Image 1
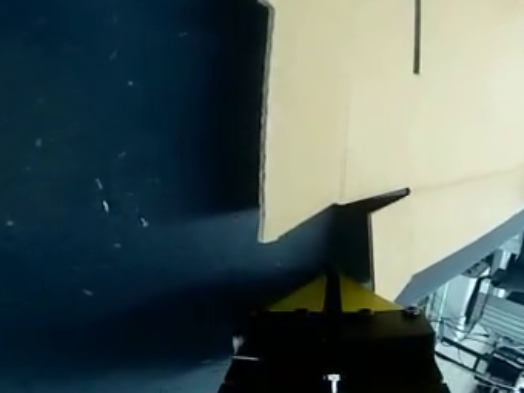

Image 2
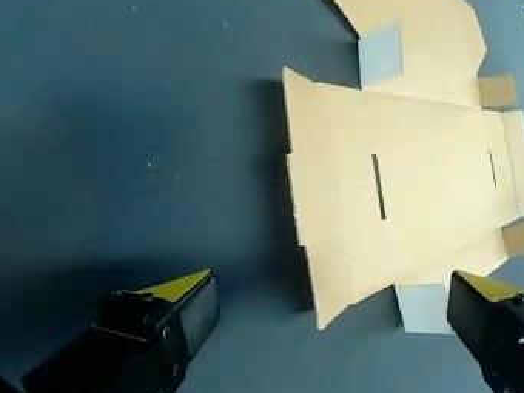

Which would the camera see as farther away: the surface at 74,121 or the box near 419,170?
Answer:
The box near 419,170.
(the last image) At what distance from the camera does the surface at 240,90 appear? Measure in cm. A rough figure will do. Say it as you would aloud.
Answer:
Seventeen centimetres.
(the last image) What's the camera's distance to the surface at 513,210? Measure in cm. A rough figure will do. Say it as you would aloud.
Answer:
Thirty-one centimetres.
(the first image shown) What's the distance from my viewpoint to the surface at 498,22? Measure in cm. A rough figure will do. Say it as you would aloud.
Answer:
Fourteen centimetres.
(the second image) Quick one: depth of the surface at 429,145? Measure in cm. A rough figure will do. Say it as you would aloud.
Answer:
Twenty-four centimetres.
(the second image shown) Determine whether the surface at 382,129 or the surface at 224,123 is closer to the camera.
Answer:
The surface at 224,123.
